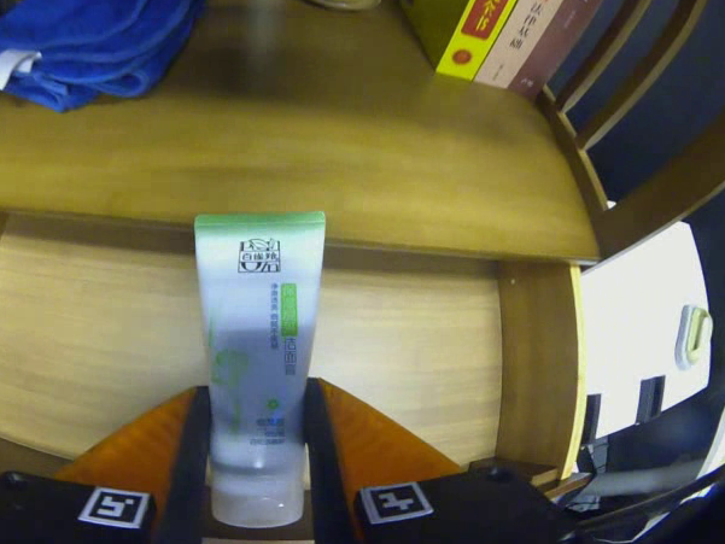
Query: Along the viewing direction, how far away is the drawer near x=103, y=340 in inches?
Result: It's roughly 10.4 inches from the lens.
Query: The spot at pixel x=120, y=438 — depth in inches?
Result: Approximately 3.6 inches.
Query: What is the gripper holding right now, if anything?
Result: A white and green tube
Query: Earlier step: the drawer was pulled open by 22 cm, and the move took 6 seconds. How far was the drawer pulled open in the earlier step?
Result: 22 cm
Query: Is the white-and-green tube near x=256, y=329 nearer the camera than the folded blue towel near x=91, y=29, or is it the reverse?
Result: The white-and-green tube is closer.
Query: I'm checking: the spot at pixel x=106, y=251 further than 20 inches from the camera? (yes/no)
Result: no
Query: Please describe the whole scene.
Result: A gripper with orange and black fingers holds a white and green tube over an open, light wooden drawer. The desktop above the drawer has a blue cloth on the left and books on the right. Wooden slats and a white object with a pale green handle-like part are visible to the right.
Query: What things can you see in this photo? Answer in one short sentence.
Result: There is a white and green tube, a blue cloth, some books, a wooden desk with an open drawer, and a gripper.
